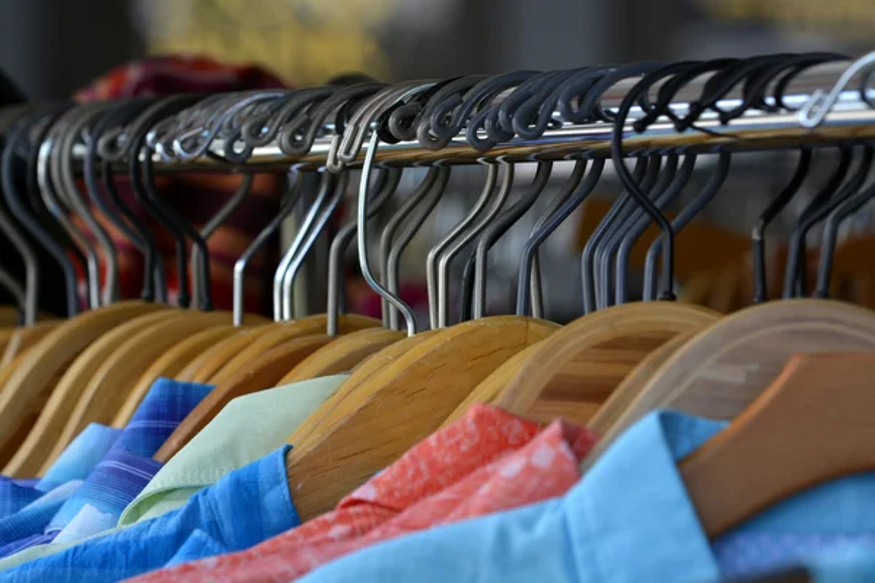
1. Report the depth value at the clothes hanger at 397,391. Use millimetres.
Approximately 984 millimetres
2. Range to the pale green shirt at 229,445 (millimetres)?
Approximately 1017 millimetres
3. Which would the camera see as farther away: the shirt collar at 445,458 or the shiny metal hook at 365,238?
The shiny metal hook
